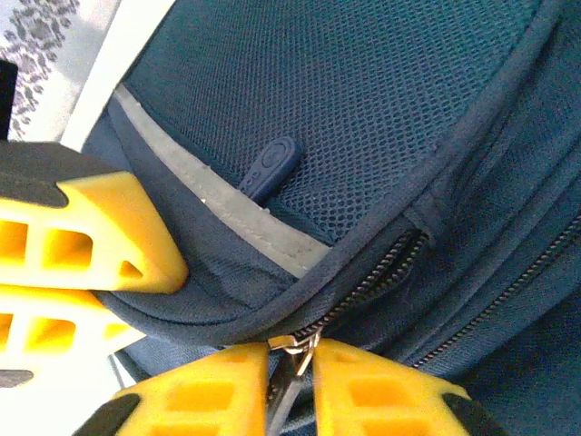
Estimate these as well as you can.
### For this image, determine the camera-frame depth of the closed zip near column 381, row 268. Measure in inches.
3.0 inches

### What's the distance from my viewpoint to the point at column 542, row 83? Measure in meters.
0.079 meters

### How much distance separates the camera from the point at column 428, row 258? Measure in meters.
0.083 meters

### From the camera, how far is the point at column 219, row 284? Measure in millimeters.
92 millimeters

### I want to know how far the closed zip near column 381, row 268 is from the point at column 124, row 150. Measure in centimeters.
13.0 centimeters

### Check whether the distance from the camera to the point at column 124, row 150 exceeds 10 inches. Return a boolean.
False

